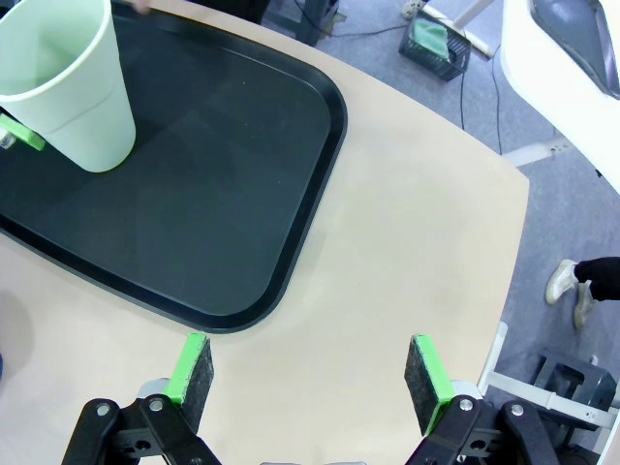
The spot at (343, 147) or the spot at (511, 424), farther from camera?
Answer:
the spot at (343, 147)
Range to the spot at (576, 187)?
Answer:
roughly 161.2 cm
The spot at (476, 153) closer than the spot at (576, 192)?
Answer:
yep
